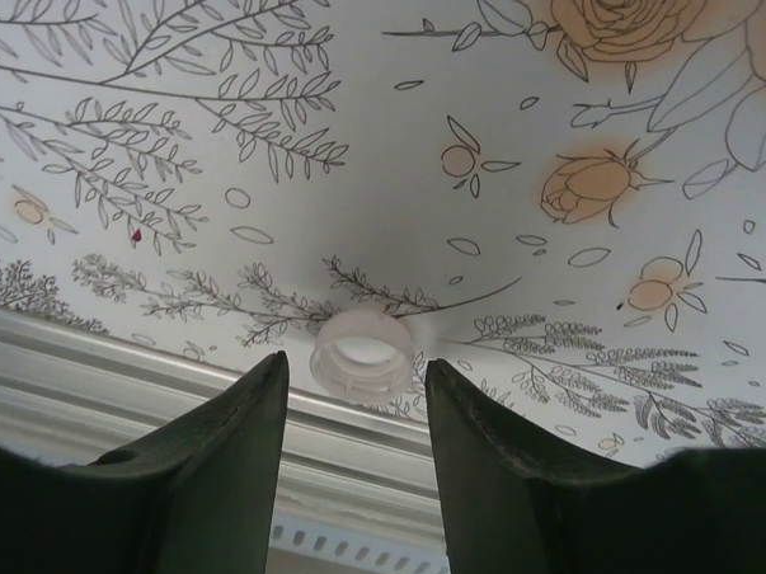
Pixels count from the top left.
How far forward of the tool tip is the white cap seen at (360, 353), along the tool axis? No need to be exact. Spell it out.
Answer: Nine millimetres
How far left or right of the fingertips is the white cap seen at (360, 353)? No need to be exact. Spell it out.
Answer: One millimetre right
